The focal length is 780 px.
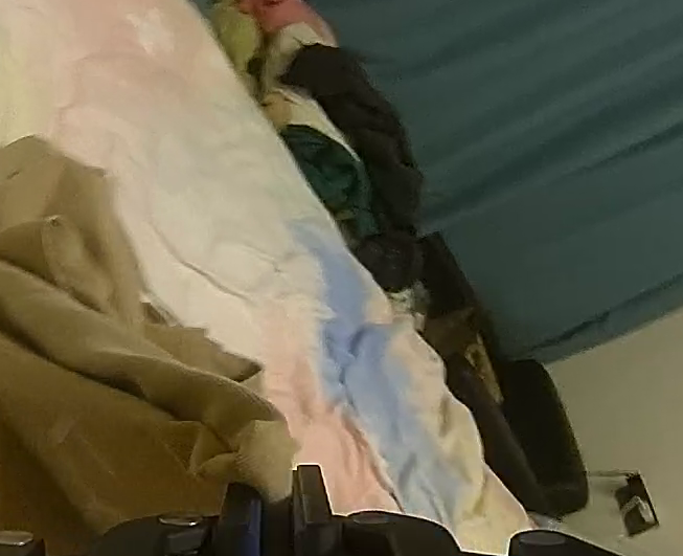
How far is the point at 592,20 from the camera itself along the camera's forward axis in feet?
6.196

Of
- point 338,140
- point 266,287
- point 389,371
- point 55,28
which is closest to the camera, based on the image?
point 55,28

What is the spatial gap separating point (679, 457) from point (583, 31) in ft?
3.928

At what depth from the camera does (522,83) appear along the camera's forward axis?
6.504ft

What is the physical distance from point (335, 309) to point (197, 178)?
24.5 centimetres

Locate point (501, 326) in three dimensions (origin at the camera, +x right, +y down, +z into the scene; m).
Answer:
(0.497, 0.147, 2.404)

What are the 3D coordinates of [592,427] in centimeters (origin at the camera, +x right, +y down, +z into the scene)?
(76.9, 44.9, 228.2)

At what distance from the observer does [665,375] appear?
2267mm

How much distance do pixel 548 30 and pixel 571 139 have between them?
31.5 centimetres

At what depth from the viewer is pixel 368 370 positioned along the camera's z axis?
845 mm

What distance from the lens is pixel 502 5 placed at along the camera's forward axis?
1877mm

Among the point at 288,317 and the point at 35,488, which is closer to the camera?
the point at 35,488

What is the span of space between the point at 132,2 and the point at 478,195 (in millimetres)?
1572

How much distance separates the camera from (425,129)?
205.2 cm

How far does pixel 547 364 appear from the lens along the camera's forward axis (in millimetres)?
2501

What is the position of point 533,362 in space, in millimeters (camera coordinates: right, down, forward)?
(595, 258, 2367)

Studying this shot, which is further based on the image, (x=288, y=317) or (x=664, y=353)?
(x=664, y=353)

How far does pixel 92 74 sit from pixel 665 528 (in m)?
1.942

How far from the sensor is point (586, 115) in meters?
2.030

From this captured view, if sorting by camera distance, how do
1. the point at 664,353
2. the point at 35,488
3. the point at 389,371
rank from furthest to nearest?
the point at 664,353 > the point at 389,371 > the point at 35,488

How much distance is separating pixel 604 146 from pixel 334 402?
5.291 feet

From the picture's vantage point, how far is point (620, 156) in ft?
6.870

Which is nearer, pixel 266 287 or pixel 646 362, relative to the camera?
pixel 266 287
